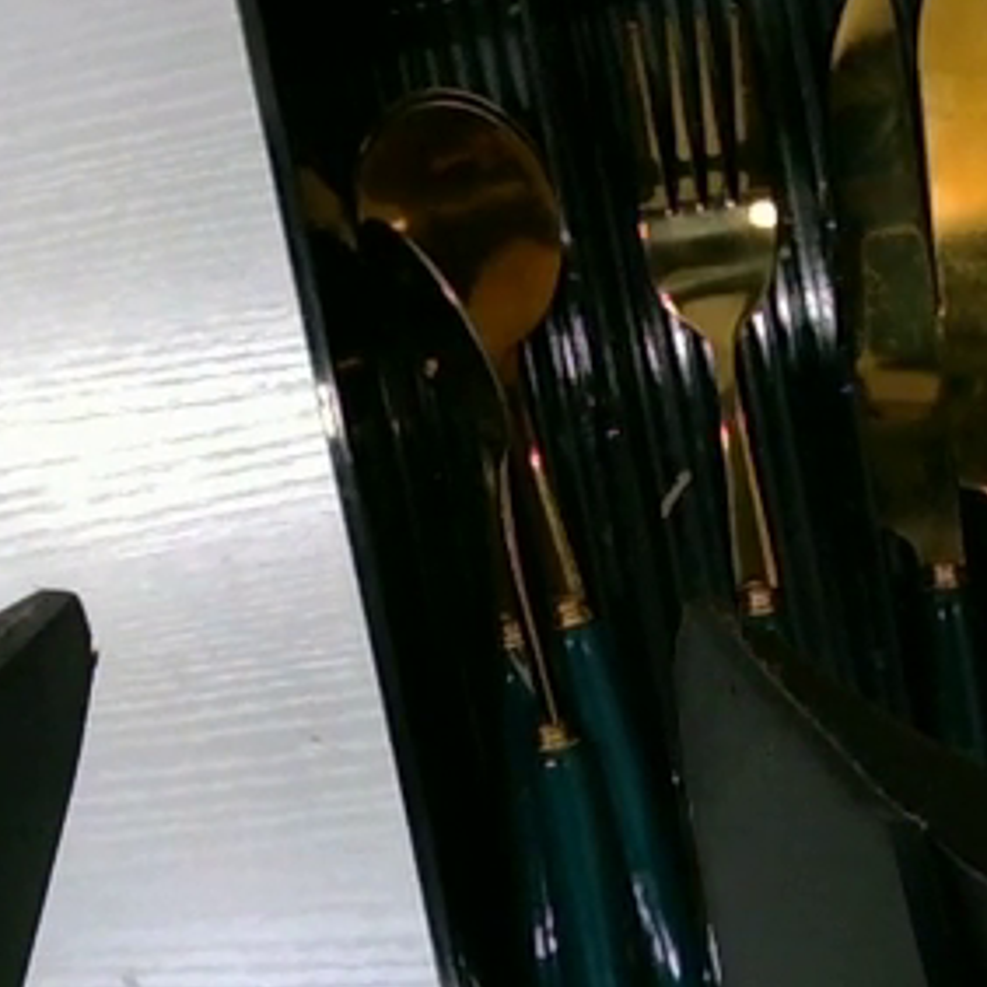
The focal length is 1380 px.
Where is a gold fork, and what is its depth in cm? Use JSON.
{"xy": [705, 208], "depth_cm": 25.2}
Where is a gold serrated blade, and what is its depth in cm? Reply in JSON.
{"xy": [869, 96], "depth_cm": 24.6}
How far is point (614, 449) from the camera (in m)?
0.261
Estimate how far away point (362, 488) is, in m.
0.229
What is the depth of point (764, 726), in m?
0.110
